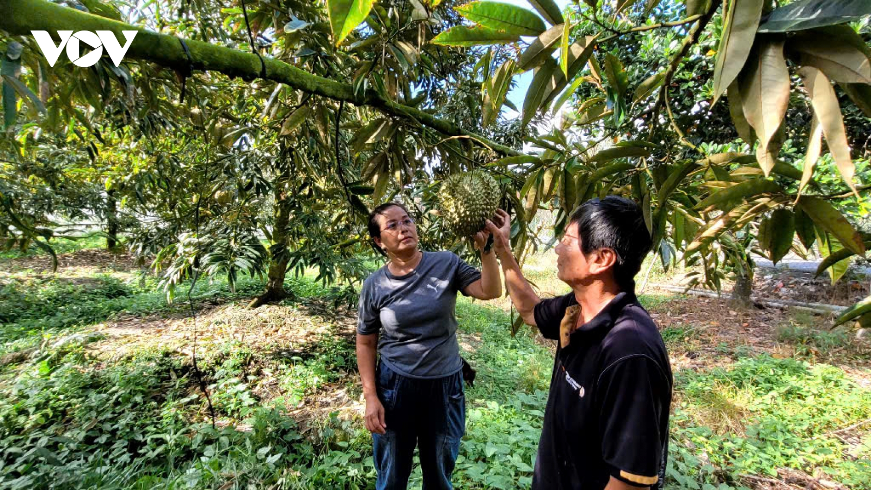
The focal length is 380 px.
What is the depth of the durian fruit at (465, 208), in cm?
106.6
